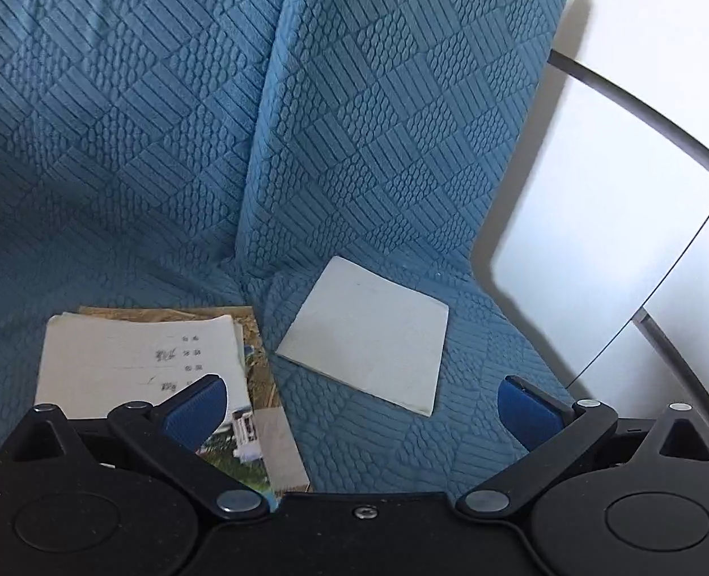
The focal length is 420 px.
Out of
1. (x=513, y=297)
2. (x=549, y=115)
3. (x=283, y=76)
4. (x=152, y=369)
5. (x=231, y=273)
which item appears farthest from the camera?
(x=513, y=297)

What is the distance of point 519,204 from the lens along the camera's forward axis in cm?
66.5

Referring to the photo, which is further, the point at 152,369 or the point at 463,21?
the point at 463,21

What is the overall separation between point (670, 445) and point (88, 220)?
526 millimetres

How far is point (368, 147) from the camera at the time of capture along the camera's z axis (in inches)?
18.15

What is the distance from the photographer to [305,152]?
429mm

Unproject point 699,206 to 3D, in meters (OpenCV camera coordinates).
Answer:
(0.438, -0.100, 0.399)

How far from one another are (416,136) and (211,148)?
236 millimetres

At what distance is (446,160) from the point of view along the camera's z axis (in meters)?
0.518

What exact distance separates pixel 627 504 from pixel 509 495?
21mm

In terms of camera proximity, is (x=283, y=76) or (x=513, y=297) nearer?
(x=283, y=76)

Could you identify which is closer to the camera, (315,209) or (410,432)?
(410,432)

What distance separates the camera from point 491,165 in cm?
54.5

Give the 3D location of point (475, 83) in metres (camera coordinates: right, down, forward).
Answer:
(0.147, -0.248, 0.458)

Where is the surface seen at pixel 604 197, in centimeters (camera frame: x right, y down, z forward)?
(36.1, -13.0, 52.7)

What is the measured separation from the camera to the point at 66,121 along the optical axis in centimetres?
33.6

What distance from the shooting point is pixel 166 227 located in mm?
462

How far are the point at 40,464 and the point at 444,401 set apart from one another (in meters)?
0.414

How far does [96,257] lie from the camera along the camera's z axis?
42.4 cm

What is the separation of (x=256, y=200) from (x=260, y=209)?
0.012 meters

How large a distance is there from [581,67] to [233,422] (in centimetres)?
65.4

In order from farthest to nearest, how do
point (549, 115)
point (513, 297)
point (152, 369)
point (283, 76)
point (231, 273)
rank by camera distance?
1. point (513, 297)
2. point (549, 115)
3. point (231, 273)
4. point (283, 76)
5. point (152, 369)

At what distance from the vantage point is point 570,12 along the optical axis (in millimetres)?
503
